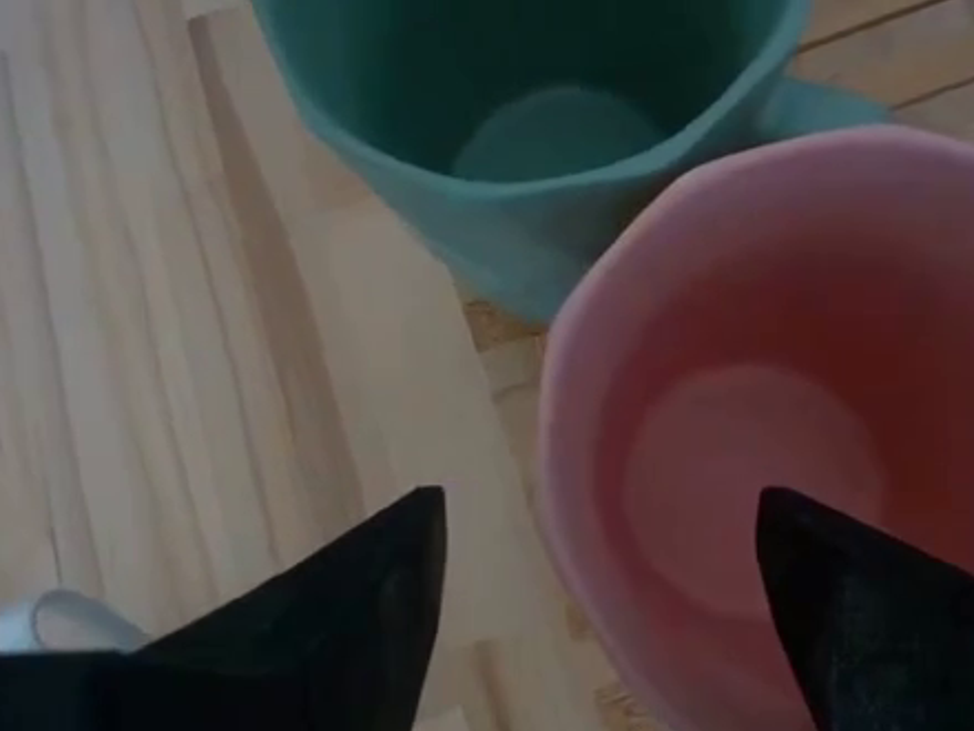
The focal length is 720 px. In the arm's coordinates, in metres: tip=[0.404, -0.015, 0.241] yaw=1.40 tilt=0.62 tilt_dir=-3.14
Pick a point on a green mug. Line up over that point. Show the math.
Green mug: pixel (516, 109)
Where the gripper would land: (616, 527)
Error right in the image: about -0.028 m
Error up in the image: about 0.127 m
Image right, in the arm's axes = (cos(yaw), sin(yaw)) = (cos(1.40), sin(1.40)) = (0.170, 0.985)
Image up, in the arm's axes = (-sin(yaw), cos(yaw)) = (-0.985, 0.170)
Move = error right * image right + error up * image up = -0.028 * (0.170, 0.985) + 0.127 * (-0.985, 0.170) = (-0.130, -0.006) m
Target = tip + move = (0.404, -0.015) + (-0.130, -0.006) = (0.274, -0.021) m
Distance to move = sqrt((-0.130)^2 + (-0.006)^2) = 0.130 m
Already lined up (within 0.02 m)? 0.130 >= 0.02, so no
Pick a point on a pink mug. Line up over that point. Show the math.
Pink mug: pixel (877, 328)
Where the gripper would land: (616, 527)
Error right in the image: about 0.053 m
Error up in the image: about 0.042 m
Image right, in the arm's axes = (cos(yaw), sin(yaw)) = (cos(1.40), sin(1.40)) = (0.170, 0.985)
Image up, in the arm's axes = (-sin(yaw), cos(yaw)) = (-0.985, 0.170)
Move = error right * image right + error up * image up = 0.053 * (0.170, 0.985) + 0.042 * (-0.985, 0.170) = (-0.032, 0.059) m
Target = tip + move = (0.404, -0.015) + (-0.032, 0.059) = (0.372, 0.044) m
Distance to move = sqrt((-0.032)^2 + 0.059^2) = 0.067 m
Already lined up (within 0.02 m)? 0.067 >= 0.02, so no
